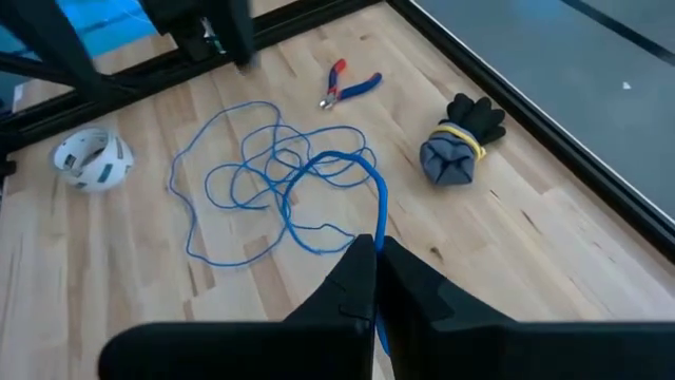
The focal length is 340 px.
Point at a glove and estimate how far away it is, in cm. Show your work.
Pixel: (450, 152)
Opposite edges: (439, 125), (483, 156)
Apparent size = √((483 - 439)² + (156 - 125)²) = 54 px
Real size ≈ 6.5 cm
Distance = focal length × real size / apparent size = 340 × 6.5 / 54 = 40.9 cm
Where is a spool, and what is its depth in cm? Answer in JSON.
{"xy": [82, 148], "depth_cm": 51.5}
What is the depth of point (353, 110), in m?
0.517
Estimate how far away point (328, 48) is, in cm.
60.1
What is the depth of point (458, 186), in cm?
42.8
